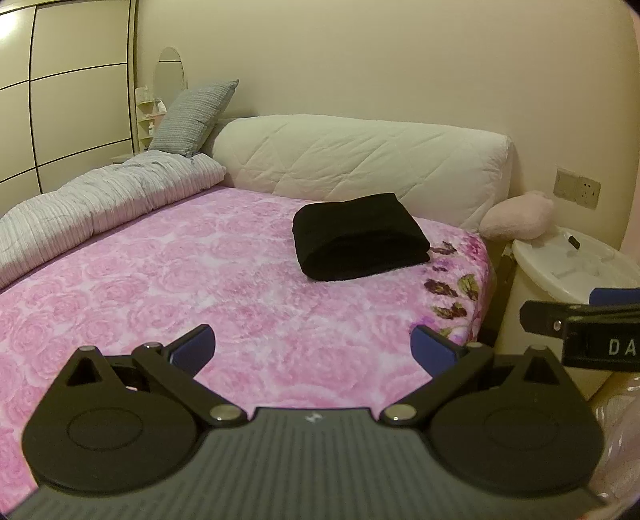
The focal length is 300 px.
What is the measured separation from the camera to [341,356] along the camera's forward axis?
0.883 feet

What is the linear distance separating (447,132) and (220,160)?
484mm

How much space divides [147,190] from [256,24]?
499mm

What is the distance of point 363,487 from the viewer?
1.67 inches

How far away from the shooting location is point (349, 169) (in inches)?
21.02

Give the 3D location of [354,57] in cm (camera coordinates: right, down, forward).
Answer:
(8.7, -43.1, 52.0)

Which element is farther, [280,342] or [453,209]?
[453,209]

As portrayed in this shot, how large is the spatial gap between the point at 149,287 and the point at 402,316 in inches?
12.18

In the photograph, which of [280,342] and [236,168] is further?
[236,168]

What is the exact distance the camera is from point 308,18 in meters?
0.52

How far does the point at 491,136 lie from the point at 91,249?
2.420ft

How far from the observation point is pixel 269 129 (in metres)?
0.58

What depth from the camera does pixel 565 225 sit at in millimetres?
436

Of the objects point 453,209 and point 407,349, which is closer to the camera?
point 407,349

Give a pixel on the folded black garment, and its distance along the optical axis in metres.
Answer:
[360, 236], 0.367 metres

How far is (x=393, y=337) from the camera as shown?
11.36 inches

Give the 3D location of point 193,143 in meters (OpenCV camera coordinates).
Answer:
(-0.275, -0.269, 0.605)

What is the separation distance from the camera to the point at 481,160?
442 mm
